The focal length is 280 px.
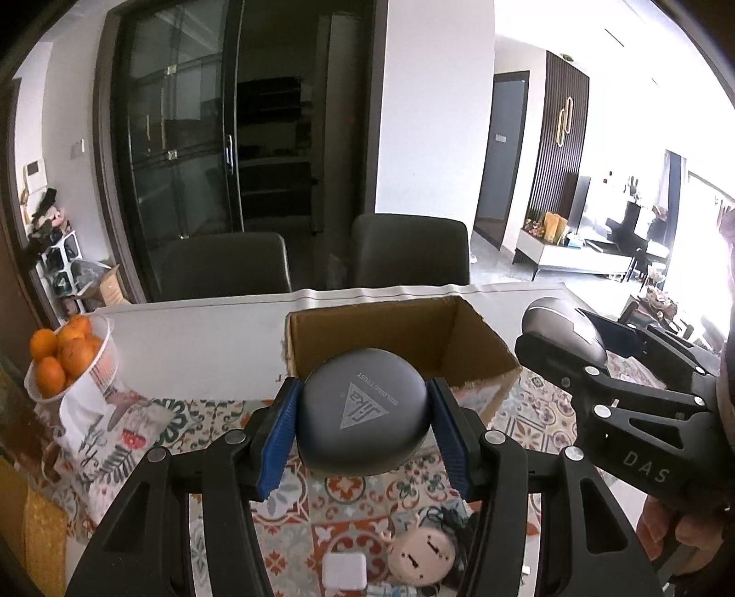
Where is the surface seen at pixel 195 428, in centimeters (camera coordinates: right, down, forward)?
(-25.0, 17.2, 34.0)

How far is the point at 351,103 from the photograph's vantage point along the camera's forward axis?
47.70 inches

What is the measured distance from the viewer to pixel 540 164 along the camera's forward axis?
80.34 inches

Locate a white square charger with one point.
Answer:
(344, 571)

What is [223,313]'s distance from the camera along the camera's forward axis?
563 mm

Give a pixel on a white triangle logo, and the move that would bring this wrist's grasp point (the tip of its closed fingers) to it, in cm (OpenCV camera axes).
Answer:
(363, 415), offset (0.0, 0.4, -3.1)

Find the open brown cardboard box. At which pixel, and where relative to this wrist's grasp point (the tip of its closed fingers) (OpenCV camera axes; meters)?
(395,340), offset (0.042, 0.003, 0.251)

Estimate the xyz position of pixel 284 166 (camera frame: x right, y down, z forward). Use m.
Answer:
(-0.890, -1.635, 2.767)

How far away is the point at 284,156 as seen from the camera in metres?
2.696

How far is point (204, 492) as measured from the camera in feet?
0.169

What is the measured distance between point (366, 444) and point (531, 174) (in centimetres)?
296.8

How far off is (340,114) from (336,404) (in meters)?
1.588

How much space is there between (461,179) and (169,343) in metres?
1.504

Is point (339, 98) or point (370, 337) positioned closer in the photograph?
point (370, 337)

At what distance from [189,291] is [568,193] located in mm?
3322

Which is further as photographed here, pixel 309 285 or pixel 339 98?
pixel 309 285

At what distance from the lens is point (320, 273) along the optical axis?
1813mm

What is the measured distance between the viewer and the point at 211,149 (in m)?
1.123

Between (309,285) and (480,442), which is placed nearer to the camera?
(480,442)

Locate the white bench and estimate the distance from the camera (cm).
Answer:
(193, 349), 47.0 cm

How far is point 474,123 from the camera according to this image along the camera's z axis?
3.815 feet
